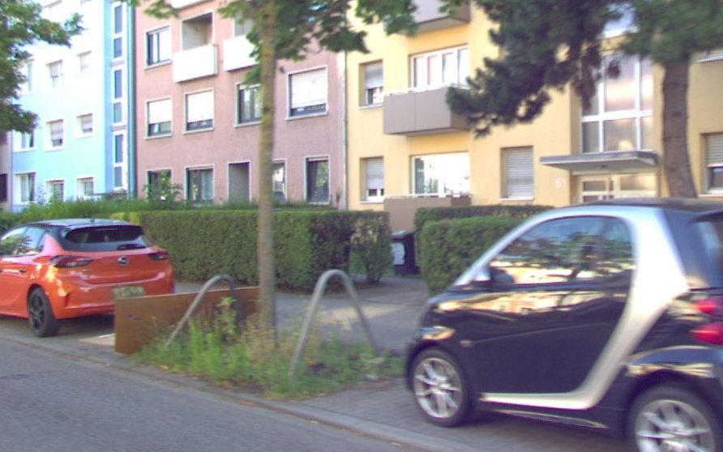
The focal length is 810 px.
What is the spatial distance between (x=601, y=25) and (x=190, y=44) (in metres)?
24.4

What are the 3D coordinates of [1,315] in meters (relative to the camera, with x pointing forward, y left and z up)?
(11.71, 4.83, -1.17)

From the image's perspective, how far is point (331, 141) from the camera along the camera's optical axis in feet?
82.8

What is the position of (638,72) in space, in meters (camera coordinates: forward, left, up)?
(17.53, -6.23, 3.37)

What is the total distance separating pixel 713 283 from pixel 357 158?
20.2 metres

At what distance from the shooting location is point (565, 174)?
1858 cm

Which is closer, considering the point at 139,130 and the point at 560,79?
the point at 560,79

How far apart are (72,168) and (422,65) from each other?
22310mm

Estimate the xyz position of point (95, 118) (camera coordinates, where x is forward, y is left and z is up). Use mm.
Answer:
(37028, 11516, 4586)

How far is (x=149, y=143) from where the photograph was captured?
33726mm

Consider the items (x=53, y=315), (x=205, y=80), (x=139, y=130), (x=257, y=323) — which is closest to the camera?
(x=257, y=323)

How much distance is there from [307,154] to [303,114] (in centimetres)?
140

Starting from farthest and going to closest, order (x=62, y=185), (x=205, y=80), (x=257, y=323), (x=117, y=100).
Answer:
(x=62, y=185)
(x=117, y=100)
(x=205, y=80)
(x=257, y=323)

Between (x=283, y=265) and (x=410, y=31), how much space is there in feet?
21.7

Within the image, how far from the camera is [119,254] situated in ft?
35.8

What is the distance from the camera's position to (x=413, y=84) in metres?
22.7

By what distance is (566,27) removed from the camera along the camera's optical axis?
404 inches

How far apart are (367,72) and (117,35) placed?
56.2 ft

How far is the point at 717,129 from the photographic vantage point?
15.7 m

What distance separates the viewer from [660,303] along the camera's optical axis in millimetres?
4318

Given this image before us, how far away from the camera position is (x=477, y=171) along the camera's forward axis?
20.6 metres

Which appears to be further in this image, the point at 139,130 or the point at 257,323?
the point at 139,130
